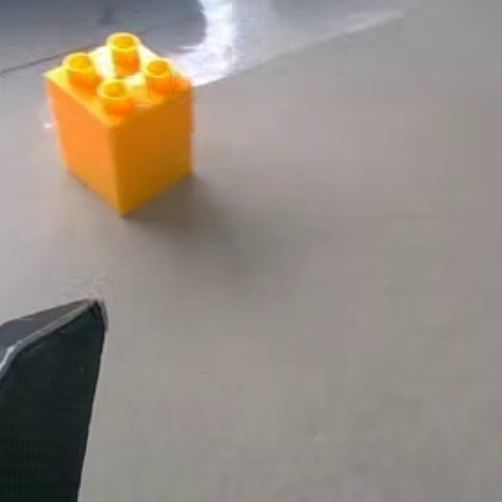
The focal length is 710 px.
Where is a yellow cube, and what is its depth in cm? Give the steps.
Position in the image: (119, 98)
Edge pixels: (82, 53), (168, 186)
Apparent span = √((168 - 82)² + (186 - 53)²) = 158 px
Physical span ≈ 4.6 cm
Distance = focal length × physical span / apparent span = 710 × 4.6 / 158 = 20.7 cm
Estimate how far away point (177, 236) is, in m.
0.212
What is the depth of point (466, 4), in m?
0.314
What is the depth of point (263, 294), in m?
0.203
